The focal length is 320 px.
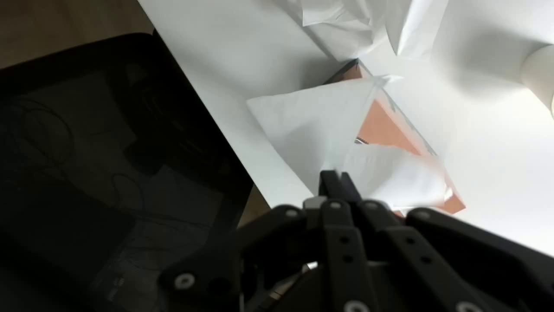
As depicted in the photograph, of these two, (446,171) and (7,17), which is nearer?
(446,171)

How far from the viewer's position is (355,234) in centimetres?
10.0

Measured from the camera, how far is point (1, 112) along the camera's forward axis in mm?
486

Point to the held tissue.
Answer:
(320,117)

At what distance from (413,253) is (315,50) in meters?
0.422

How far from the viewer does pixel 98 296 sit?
50.3cm

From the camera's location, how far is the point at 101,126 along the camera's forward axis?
59.5 cm

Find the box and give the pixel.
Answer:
(381, 125)

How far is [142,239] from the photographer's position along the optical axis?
0.608 meters

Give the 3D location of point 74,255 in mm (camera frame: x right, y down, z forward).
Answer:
(-331, 158, 515)

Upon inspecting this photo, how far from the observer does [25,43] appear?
1361mm

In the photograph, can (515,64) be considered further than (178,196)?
No

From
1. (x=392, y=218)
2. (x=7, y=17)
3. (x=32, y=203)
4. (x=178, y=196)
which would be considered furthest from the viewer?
(x=7, y=17)

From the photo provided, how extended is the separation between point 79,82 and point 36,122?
0.332 feet

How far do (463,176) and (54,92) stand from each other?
2.335ft

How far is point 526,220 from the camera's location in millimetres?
577

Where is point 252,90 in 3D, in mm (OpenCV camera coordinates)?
(-44, -109, 519)

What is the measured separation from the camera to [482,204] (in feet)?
1.880

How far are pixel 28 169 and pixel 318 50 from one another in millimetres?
491
